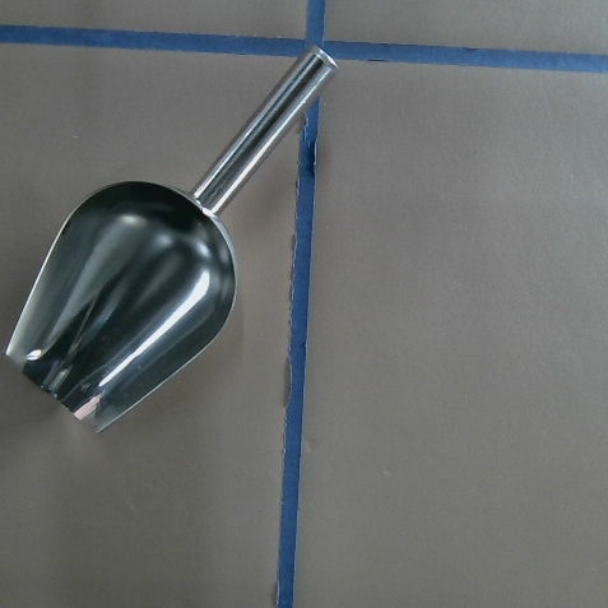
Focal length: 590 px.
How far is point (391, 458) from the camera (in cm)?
34.9
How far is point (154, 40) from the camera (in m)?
0.334
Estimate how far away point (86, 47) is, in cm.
33.4
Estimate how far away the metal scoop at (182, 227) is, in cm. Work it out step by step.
Actual size ≈ 23.3 cm
Opposite edges: (46, 391), (326, 55)
Size in pixels = √((326 - 46)² + (391 - 55)²) = 437 px
Depth = focal length · actual size / size in pixels = 590 · 23.3 / 437 = 31.5 cm
